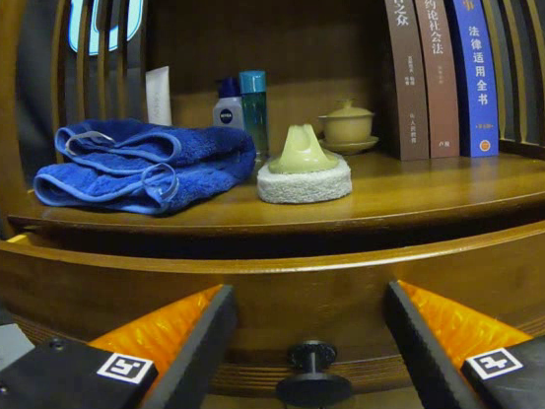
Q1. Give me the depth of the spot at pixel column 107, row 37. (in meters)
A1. 0.354

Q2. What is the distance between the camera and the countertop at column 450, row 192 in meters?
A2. 0.208

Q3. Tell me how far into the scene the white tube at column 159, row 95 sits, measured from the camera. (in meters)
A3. 0.443

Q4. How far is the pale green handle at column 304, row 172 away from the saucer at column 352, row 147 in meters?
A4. 0.210

